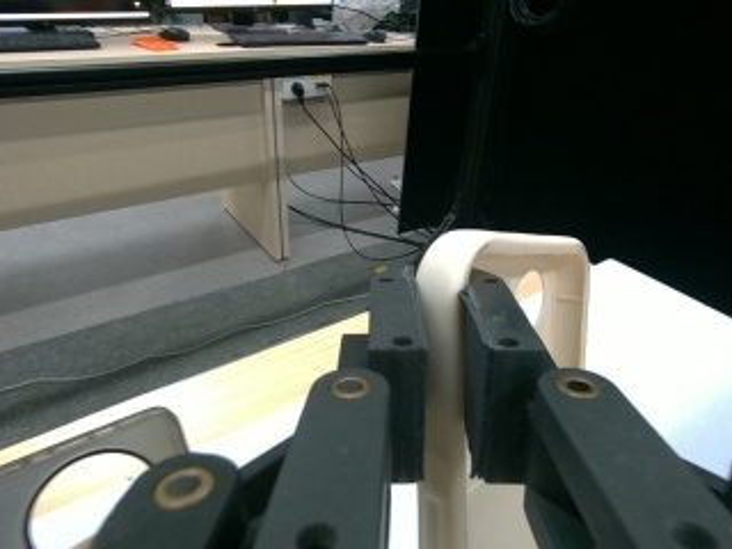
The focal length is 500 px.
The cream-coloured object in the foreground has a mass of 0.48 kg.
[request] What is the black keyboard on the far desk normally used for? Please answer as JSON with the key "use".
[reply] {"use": "typing text and commands into a computer"}
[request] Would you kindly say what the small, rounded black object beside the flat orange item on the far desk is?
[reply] A computer mouse
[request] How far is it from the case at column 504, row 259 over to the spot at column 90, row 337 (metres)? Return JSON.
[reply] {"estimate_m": 1.66}
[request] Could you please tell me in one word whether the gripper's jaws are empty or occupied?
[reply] Occupied
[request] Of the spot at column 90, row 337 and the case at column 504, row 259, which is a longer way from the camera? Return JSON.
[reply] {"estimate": "spot at column 90, row 337"}
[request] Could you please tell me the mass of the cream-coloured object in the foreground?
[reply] 0.48 kg
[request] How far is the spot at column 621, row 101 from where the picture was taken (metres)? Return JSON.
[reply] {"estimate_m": 1.08}
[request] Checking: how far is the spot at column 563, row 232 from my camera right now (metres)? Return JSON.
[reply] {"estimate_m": 1.32}
